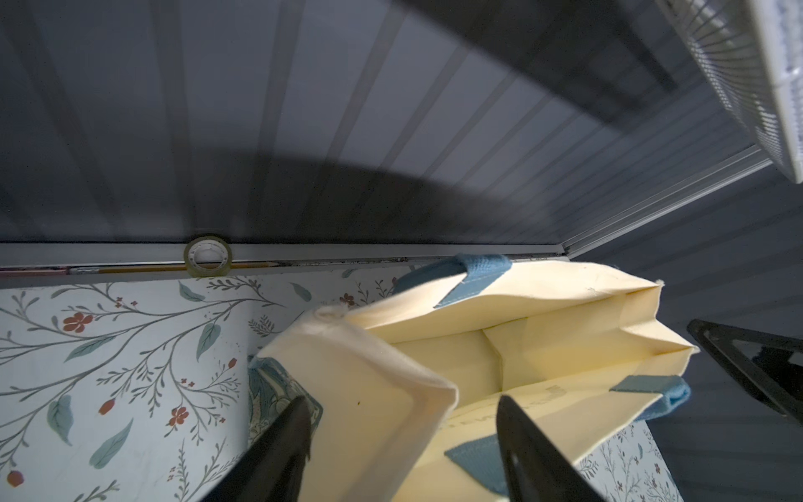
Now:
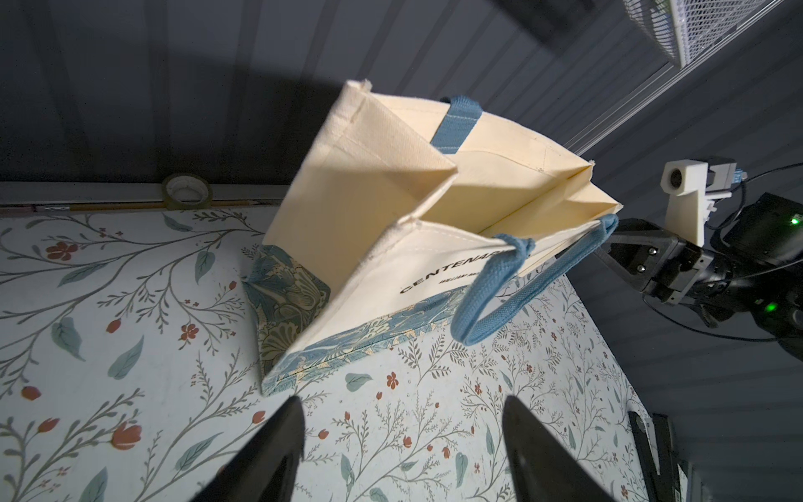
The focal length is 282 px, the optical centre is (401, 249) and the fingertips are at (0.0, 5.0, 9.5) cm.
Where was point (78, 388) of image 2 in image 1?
[59, 476]
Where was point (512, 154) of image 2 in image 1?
[555, 280]
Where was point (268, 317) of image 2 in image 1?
[263, 412]
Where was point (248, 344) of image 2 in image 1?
[235, 434]
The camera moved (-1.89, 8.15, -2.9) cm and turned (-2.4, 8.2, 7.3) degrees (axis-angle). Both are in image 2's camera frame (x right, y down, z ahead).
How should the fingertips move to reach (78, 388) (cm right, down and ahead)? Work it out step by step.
In image 1: (59, 476)
Lens distortion: small
Without the rotation = (59, 476) rotated by (2.4, -8.2, -7.3) degrees = (-4, 551)
Shift in y = 551 - 388 = 163 px
Pixels from centre = 551 - 249 = 302 px
Depth = (focal length × move down - pixels from centre × move ahead) / shift = (282 × 8.15 - 302 × (-2.9)) / 163 = (2298.3 - (-875.8)) / 163 = 3174.1 / 163 = 19.5 cm
Right of the camera ≈ -22.4 cm
Down from the camera ≈ 9.0 cm
From the fingertips = (right, down, depth) - fingertips = (-22.4, 9.0, 19.5) - (0.0, 5.0, 9.5) = (-22.4, 4.0, 10.0) cm
Between the fingers? no
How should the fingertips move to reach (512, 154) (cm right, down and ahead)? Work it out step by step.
In image 1: (555, 280)
Lens distortion: small
Without the rotation = (555, 280) rotated by (2.4, -8.2, -7.3) degrees = (508, 250)
Shift in y = 250 - 154 = 96 px
Pixels from centre = 250 - 249 = 1 px
Depth = (focal length × move down - pixels from centre × move ahead) / shift = (282 × 8.15 - 1 × (-2.9)) / 96 = (2298.3 - (-2.9)) / 96 = 2301.2 / 96 = 24.0 cm
Right of the camera ≈ 9.5 cm
Down from the camera ≈ -7.6 cm
From the fingertips = (right, down, depth) - fingertips = (9.5, -7.6, 24.0) - (0.0, 5.0, 9.5) = (9.5, -12.6, 14.5) cm
Between the fingers? no
